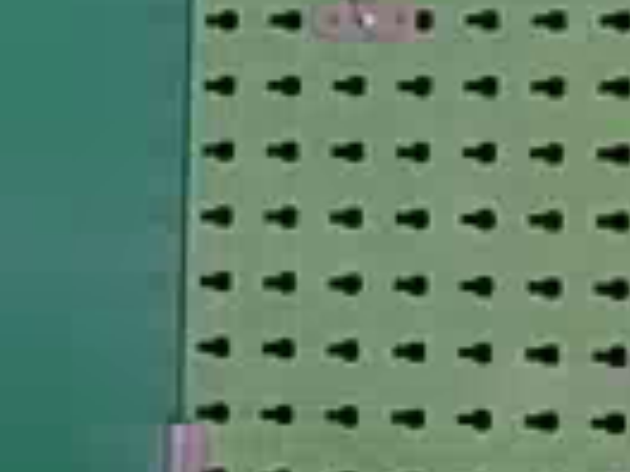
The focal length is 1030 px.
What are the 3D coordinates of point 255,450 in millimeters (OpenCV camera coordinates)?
(-43, 163, 786)

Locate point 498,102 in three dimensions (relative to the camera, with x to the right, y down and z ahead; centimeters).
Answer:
(13.8, -9.9, 76.5)

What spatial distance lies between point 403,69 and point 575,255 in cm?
19.0

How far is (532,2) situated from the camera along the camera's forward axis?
2.513 ft

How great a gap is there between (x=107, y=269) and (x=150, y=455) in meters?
0.149

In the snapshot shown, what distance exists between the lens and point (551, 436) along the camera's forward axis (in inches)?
29.03

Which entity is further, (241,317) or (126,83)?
(241,317)

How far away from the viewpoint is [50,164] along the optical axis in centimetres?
62.8

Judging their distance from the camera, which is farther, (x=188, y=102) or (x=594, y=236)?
(x=188, y=102)

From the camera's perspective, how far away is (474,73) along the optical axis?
770mm

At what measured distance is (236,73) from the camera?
80.9 cm

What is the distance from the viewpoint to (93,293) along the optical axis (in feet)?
2.212

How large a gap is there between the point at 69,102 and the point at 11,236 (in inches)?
4.03

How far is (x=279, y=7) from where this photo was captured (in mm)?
806

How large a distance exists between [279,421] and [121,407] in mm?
144

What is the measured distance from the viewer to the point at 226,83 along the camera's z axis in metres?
0.842

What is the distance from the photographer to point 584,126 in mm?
750

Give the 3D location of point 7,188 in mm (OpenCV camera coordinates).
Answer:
(-161, -24, 585)

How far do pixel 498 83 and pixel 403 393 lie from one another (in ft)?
0.799

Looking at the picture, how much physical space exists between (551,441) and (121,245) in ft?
1.094

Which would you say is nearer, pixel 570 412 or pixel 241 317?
pixel 570 412
